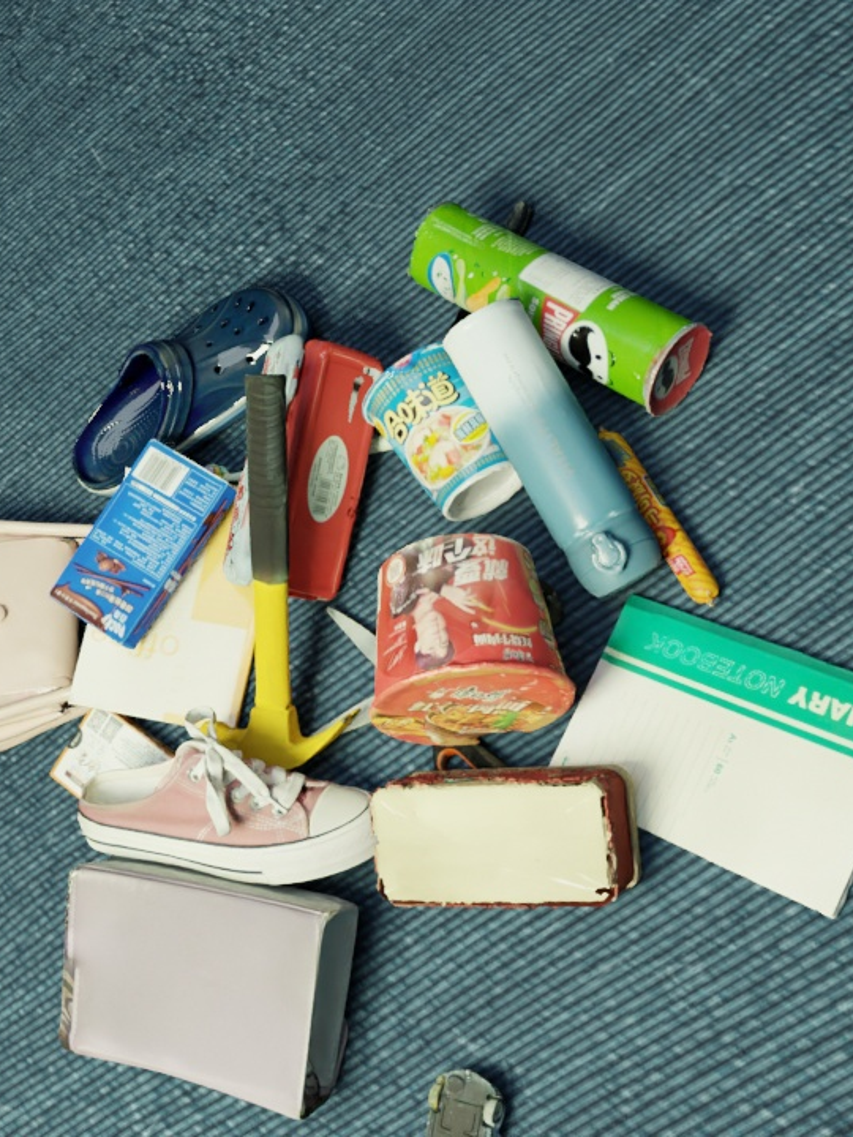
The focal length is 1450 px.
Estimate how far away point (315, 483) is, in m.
1.102
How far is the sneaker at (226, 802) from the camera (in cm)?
105.0
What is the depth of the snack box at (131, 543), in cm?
118.3
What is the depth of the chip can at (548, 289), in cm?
107.8
